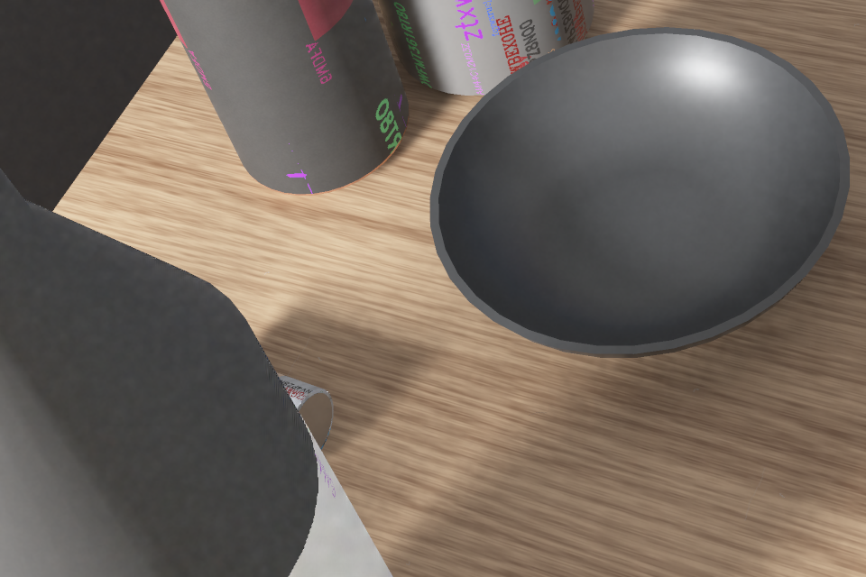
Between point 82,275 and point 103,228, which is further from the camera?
point 103,228

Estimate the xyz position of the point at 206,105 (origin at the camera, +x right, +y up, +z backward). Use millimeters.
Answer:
(-88, 71, -624)

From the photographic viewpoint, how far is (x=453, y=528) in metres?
0.49

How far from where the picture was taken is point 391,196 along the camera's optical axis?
1.882 feet

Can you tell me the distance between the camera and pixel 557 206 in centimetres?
54.8

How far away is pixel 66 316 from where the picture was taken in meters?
0.27

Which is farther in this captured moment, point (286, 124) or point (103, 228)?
point (103, 228)

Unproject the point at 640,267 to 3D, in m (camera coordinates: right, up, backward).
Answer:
(0.068, 0.007, -0.525)

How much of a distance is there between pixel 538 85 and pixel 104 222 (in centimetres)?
17.2

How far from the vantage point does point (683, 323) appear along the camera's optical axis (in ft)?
1.65

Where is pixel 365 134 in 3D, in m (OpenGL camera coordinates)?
(-0.024, 0.054, -0.564)

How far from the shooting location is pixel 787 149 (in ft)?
1.72

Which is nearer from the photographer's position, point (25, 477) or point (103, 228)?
point (25, 477)

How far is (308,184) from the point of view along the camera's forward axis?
572mm

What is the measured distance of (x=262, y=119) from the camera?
0.55 meters

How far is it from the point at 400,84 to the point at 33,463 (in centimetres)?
33.2

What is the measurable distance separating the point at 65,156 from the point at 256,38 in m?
0.38

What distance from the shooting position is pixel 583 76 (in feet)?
1.82

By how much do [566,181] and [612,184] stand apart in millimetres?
16

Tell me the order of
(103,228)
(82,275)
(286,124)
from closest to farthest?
(82,275) < (286,124) < (103,228)

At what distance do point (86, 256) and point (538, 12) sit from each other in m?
0.32

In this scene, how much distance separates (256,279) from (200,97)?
9.9cm

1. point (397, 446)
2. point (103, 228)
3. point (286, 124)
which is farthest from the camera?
point (103, 228)
